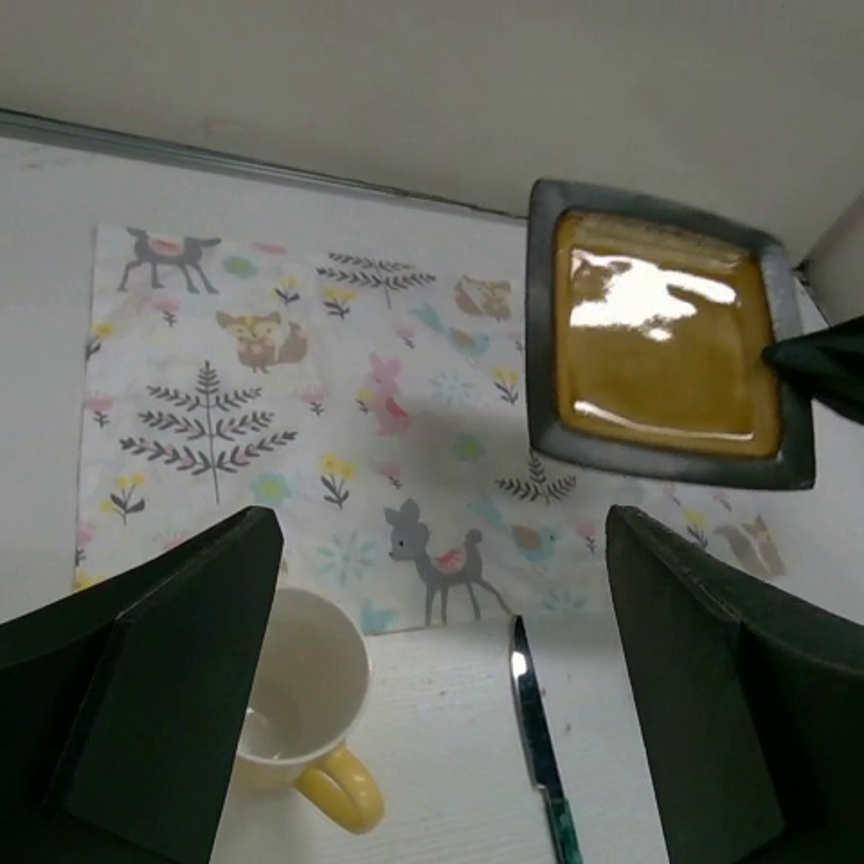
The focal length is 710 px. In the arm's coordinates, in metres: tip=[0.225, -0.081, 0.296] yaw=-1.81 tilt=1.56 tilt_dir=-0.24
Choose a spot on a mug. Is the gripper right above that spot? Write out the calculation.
Mug: pixel (310, 683)
Going straight down, the gripper lands at: (272, 771)
Offset right in the picture ≈ 0.016 m
Offset up in the picture ≈ 0.050 m
Picture right, in the arm's axes = (cos(yaw), sin(yaw)) = (cos(-1.81), sin(-1.81)) = (-0.237, -0.972)
Picture up, in the arm's axes = (-sin(yaw), cos(yaw)) = (0.972, -0.237)
Move = offset right × picture right + offset up × picture up = 0.016 × (-0.237, -0.972) + 0.050 × (0.972, -0.237) = (0.045, -0.027) m
Goal = tip + move = (0.225, -0.081) + (0.045, -0.027) = (0.270, -0.108) m
Length of the move = √(0.045² + (-0.027)²) = 0.052 m
Lined up (within 0.02 m)? 0.052 ≥ 0.02, so no
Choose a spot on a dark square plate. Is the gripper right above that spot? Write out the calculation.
Dark square plate: pixel (791, 468)
Going straight down, the gripper lands at: (272, 771)
Offset right in the picture ≈ 0.273 m
Offset up in the picture ≈ 0.175 m
Picture right, in the arm's axes = (cos(yaw), sin(yaw)) = (cos(-1.81), sin(-1.81)) = (-0.237, -0.972)
Picture up, in the arm's axes = (-sin(yaw), cos(yaw)) = (0.972, -0.237)
Move = offset right × picture right + offset up × picture up = 0.273 × (-0.237, -0.972) + 0.175 × (0.972, -0.237) = (0.105, -0.307) m
Goal = tip + move = (0.225, -0.081) + (0.105, -0.307) = (0.330, -0.388) m
Length of the move = √(0.105² + (-0.307)²) = 0.324 m
Lined up (within 0.02 m)? 0.324 ≥ 0.02, so no
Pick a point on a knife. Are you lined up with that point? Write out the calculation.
Knife: pixel (530, 710)
Going straight down, the gripper lands at: (272, 771)
Offset right in the picture ≈ 0.161 m
Offset up in the picture ≈ 0.063 m
Picture right, in the arm's axes = (cos(yaw), sin(yaw)) = (cos(-1.81), sin(-1.81)) = (-0.237, -0.972)
Picture up, in the arm's axes = (-sin(yaw), cos(yaw)) = (0.972, -0.237)
Move = offset right × picture right + offset up × picture up = 0.161 × (-0.237, -0.972) + 0.063 × (0.972, -0.237) = (0.023, -0.171) m
Goal = tip + move = (0.225, -0.081) + (0.023, -0.171) = (0.248, -0.252) m
Length of the move = √(0.023² + (-0.171)²) = 0.173 m
Lined up (within 0.02 m)? 0.173 ≥ 0.02, so no
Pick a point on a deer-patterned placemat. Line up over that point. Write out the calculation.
Deer-patterned placemat: pixel (339, 391)
Going straight down, the gripper lands at: (272, 771)
Offset right in the picture ≈ 0.013 m
Offset up in the picture ≈ 0.284 m
Picture right, in the arm's axes = (cos(yaw), sin(yaw)) = (cos(-1.81), sin(-1.81)) = (-0.237, -0.972)
Picture up, in the arm's axes = (-sin(yaw), cos(yaw)) = (0.972, -0.237)
Move = offset right × picture right + offset up × picture up = 0.013 × (-0.237, -0.972) + 0.284 × (0.972, -0.237) = (0.273, -0.080) m
Goal = tip + move = (0.225, -0.081) + (0.273, -0.080) = (0.498, -0.161) m
Length of the move = √(0.273² + (-0.080)²) = 0.284 m
Lined up before moving (within 0.02 m)? 0.284 ≥ 0.02, so no
